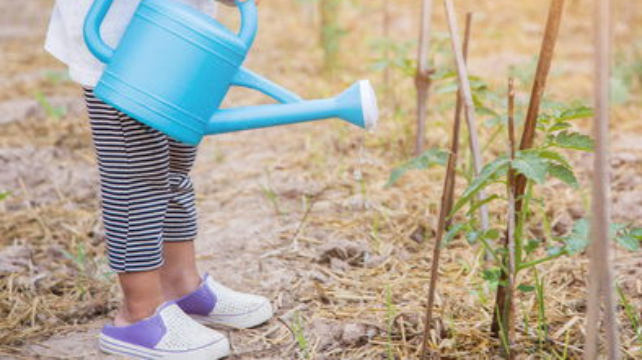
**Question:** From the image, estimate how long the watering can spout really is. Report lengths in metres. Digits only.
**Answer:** 0.2

